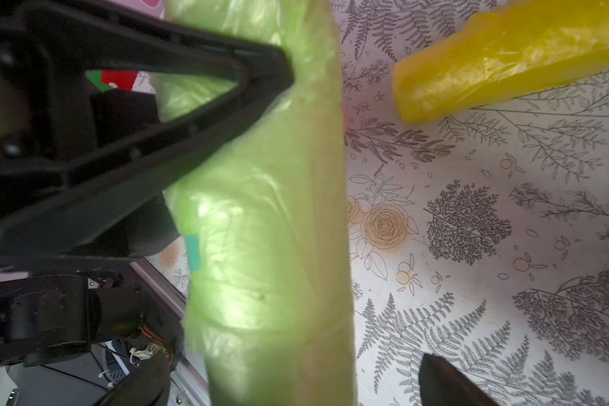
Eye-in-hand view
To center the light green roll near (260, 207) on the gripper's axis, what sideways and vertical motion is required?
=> left: 1.0 cm / up: 5.5 cm
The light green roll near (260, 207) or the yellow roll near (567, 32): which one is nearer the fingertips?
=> the light green roll
